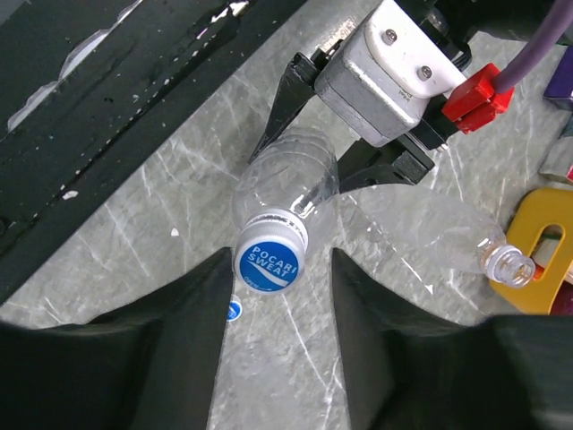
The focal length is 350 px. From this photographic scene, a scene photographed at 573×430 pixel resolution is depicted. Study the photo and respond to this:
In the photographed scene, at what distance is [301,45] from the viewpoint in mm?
365

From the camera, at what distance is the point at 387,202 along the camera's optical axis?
0.46m

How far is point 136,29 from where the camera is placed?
0.31 m

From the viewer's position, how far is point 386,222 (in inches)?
18.53

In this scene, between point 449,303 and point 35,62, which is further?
point 449,303

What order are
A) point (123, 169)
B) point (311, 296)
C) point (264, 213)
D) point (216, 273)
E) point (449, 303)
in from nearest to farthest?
1. point (216, 273)
2. point (264, 213)
3. point (123, 169)
4. point (311, 296)
5. point (449, 303)

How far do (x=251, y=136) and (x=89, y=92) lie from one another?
15.5 centimetres

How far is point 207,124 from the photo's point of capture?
1.178 feet

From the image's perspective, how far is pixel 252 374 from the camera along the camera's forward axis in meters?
0.48

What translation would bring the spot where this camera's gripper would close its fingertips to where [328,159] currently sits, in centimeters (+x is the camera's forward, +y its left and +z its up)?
(6.3, -2.6, 5.0)

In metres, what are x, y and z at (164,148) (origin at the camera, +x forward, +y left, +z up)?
(0.354, 0.130, 0.065)

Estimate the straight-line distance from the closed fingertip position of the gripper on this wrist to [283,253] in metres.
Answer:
0.008

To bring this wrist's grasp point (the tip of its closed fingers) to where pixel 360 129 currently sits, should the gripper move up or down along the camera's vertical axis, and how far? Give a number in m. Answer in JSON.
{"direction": "up", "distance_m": 0.054}

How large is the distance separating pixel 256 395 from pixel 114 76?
0.43m

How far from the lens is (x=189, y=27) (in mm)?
326

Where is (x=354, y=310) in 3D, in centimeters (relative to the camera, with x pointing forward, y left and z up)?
(8.6, -1.5, -2.4)

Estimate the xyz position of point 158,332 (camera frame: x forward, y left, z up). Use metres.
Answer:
(0.069, 0.026, -0.023)

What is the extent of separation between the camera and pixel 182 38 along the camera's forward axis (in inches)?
12.86

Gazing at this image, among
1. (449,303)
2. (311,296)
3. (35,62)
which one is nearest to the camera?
(35,62)

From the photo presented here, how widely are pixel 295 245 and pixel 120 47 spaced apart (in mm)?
281

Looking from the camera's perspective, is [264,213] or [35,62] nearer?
[264,213]

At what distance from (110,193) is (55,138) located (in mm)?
69

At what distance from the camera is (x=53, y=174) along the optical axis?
0.33m

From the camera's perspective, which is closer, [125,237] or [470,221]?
[470,221]

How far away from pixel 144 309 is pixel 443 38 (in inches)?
8.14

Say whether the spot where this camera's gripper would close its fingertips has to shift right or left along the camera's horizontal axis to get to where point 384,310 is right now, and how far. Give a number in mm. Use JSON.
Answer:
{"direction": "right", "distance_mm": 26}

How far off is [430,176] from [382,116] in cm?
36.3
